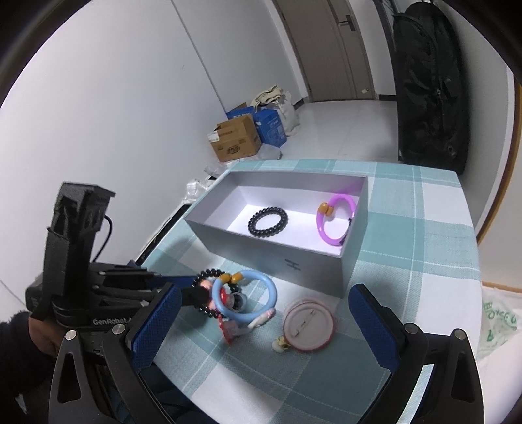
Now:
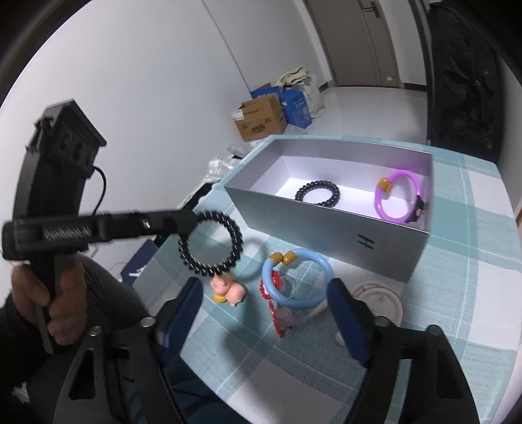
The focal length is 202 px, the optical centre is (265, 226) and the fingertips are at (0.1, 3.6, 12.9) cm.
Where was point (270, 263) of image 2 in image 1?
[219, 282]
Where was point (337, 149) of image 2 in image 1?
[285, 179]
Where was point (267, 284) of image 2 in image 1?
[216, 301]
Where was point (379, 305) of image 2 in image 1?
[310, 318]
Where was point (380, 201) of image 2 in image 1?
[322, 224]
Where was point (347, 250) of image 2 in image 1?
[285, 271]
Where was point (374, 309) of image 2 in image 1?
[305, 322]
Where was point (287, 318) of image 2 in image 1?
[233, 329]
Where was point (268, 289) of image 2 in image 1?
[216, 304]
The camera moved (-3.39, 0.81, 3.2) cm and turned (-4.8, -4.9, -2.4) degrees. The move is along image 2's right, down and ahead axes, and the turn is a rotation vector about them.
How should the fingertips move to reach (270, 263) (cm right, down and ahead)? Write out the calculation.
In image 1: (219, 282)
Lens distortion: too large to triangulate
Depth ≈ 14.6 cm
Right of the camera = (x - centre x) × depth / focal length = (270 - 265) × 14.6 / 202 = 0.4 cm
Down from the camera = (y - centre y) × depth / focal length = (263 - 226) × 14.6 / 202 = 2.7 cm
Offset = (right, down, depth) - fingertips = (0.4, 2.7, 14.6) - (0.1, 3.6, 12.9) = (0.3, -0.9, 1.7) cm
Between the fingers? no
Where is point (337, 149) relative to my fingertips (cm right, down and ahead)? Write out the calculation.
In image 1: (285, 179)
Lens distortion: too large to triangulate
Depth ≈ 19.2 cm
Right of the camera ≈ 7.6 cm
Down from the camera ≈ -8.1 cm
Offset = (right, down, depth) - fingertips = (7.6, -8.1, 19.2) - (0.1, 3.6, 12.9) = (7.5, -11.7, 6.3) cm
Between the fingers? no
